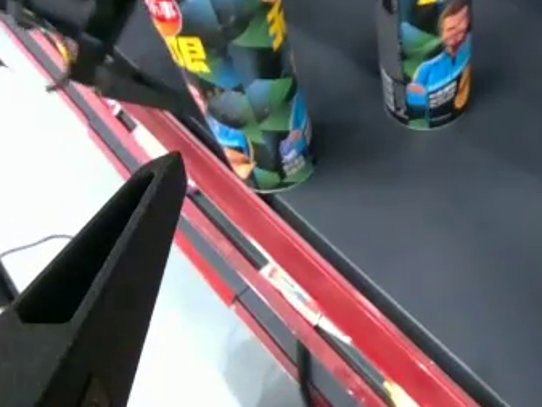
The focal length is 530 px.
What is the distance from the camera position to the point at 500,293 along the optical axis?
0.992 feet

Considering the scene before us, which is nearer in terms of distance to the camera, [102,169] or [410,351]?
[410,351]

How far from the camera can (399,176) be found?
1.212 feet

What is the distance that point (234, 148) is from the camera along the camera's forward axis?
34.8 cm

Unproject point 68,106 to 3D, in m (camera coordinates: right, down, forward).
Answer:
(-0.725, -0.351, 2.020)

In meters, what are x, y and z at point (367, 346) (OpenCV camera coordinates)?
(0.062, 0.092, 0.336)

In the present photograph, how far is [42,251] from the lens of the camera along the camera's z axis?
171.6 centimetres

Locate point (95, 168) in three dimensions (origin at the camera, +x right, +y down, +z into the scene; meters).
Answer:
(-0.568, -0.117, 1.827)

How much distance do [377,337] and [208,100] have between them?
0.574 feet

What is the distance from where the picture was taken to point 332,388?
3.661 ft

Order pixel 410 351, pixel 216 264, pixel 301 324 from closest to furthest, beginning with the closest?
pixel 410 351, pixel 301 324, pixel 216 264

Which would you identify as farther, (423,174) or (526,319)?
(423,174)

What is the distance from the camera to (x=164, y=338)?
143.6cm

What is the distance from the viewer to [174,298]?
4.886 feet

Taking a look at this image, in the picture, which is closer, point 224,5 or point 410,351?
point 224,5

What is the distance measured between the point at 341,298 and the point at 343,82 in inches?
7.52

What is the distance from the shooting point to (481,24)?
435 millimetres

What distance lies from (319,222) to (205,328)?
3.640 feet

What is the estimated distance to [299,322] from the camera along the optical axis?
0.795 meters

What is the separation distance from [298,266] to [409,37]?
0.169 meters

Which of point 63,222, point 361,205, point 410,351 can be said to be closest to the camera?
point 410,351

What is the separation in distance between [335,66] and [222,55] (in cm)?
19.8

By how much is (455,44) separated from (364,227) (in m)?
0.133
